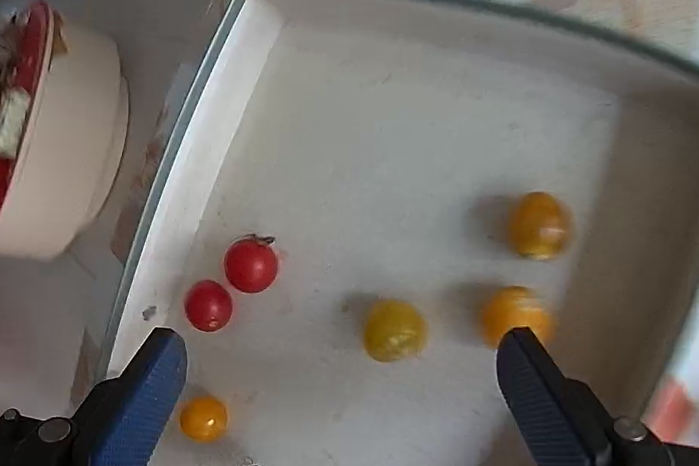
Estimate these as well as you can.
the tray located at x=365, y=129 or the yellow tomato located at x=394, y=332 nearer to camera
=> yellow tomato
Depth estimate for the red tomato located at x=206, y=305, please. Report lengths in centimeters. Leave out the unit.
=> 19.0
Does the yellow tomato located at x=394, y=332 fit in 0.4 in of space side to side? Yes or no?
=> no
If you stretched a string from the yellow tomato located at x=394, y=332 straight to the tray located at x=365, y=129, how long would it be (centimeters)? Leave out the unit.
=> 8.3
